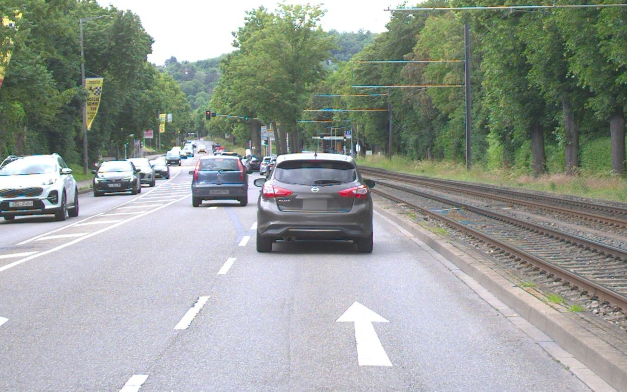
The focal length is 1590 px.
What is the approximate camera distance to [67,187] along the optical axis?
3850cm

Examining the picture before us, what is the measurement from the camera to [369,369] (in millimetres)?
11184

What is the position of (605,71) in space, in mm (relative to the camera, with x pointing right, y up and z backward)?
(10596, 4476, -57393)

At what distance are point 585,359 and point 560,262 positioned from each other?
12762mm

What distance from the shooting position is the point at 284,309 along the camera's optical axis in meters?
15.8

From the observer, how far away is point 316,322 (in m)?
14.6

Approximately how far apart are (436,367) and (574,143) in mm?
55943

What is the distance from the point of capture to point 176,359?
1182 cm

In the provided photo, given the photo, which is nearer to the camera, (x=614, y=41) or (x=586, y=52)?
(x=614, y=41)

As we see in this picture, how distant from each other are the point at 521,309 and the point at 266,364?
15.8 ft

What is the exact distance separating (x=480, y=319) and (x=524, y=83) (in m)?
59.2

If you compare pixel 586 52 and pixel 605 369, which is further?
pixel 586 52

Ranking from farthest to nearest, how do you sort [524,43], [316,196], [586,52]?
1. [524,43]
2. [586,52]
3. [316,196]

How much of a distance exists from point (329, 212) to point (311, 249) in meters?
2.28

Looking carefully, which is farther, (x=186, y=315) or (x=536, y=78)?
(x=536, y=78)

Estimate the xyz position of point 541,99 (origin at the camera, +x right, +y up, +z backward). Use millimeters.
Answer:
(10535, 4457, -73360)

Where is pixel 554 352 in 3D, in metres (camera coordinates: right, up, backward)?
(1.87, -1.21, -12.33)

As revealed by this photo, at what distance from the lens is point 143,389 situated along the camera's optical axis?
10269mm

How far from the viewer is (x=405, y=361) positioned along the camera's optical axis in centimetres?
1183

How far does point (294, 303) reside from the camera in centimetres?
1630

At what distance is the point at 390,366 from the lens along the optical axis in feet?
37.9

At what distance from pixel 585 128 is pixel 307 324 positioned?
176 ft

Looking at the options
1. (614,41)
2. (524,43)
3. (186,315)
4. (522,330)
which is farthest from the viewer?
(524,43)
